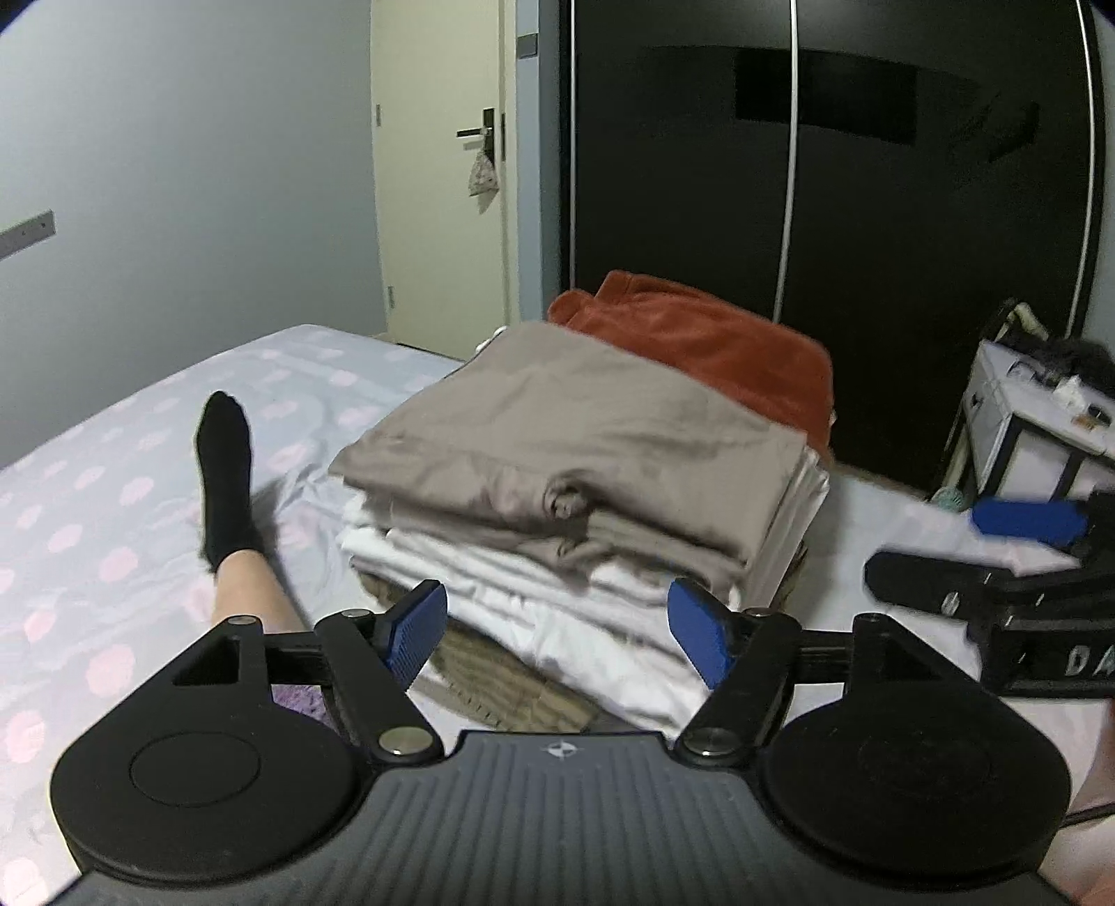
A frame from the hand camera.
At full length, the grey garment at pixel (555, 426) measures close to 0.282m.
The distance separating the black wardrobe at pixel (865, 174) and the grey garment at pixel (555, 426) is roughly 1.307m.
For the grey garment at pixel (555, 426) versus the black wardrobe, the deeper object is the black wardrobe.
